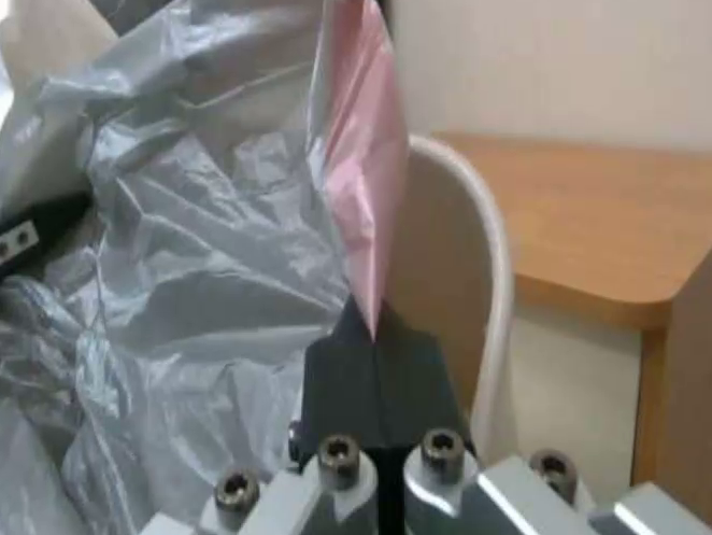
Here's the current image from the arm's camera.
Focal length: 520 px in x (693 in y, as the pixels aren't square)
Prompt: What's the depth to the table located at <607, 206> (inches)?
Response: 17.3 inches

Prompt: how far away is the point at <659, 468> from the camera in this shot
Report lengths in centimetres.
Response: 34.0 centimetres

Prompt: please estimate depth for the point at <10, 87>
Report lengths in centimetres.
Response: 31.8 centimetres

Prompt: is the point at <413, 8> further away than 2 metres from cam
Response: no

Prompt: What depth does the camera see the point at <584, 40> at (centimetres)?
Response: 61.8 centimetres

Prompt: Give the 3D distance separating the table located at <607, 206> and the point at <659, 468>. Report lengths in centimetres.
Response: 16.6 centimetres

